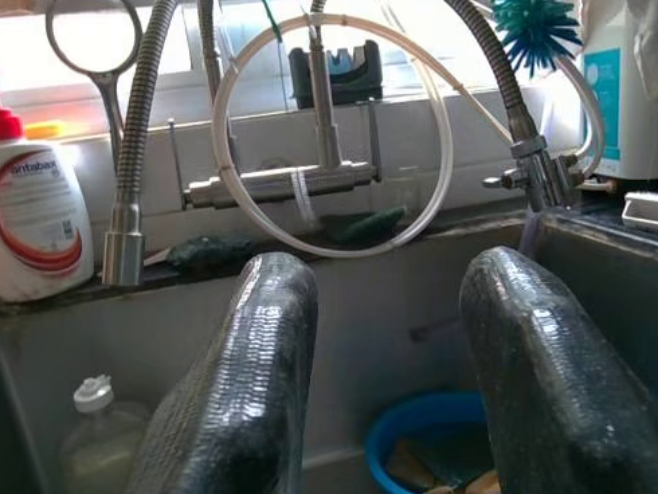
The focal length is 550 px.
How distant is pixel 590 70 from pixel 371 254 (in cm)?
28.8

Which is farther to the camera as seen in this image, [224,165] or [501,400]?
[224,165]

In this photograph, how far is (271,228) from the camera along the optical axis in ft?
1.574

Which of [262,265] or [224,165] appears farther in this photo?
[224,165]

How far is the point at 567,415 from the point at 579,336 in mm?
12

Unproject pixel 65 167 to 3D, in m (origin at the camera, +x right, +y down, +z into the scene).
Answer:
(-0.235, -0.071, 0.483)

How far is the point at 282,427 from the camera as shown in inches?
2.38

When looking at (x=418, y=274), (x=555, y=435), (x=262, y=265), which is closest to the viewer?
(x=555, y=435)

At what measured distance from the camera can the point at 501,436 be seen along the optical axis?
7.9 cm

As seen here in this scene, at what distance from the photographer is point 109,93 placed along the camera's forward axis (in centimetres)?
51.0

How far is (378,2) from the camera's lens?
1.719 ft

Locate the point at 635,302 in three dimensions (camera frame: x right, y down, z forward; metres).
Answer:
(0.247, 0.045, 0.415)

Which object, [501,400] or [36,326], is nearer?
[501,400]

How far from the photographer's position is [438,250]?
1.767 ft

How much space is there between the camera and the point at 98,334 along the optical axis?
0.483m

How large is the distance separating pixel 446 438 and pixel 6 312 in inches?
16.60

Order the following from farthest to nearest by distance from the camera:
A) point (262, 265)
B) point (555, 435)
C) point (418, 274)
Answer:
point (418, 274)
point (262, 265)
point (555, 435)

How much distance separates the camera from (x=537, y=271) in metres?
0.084

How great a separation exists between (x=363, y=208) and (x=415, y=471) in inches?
10.16

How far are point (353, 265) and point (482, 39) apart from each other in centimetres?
23.6

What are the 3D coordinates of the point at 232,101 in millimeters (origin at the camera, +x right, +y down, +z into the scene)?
(-99, -151, 556)

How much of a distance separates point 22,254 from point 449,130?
0.418 m

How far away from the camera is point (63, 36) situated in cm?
49.1
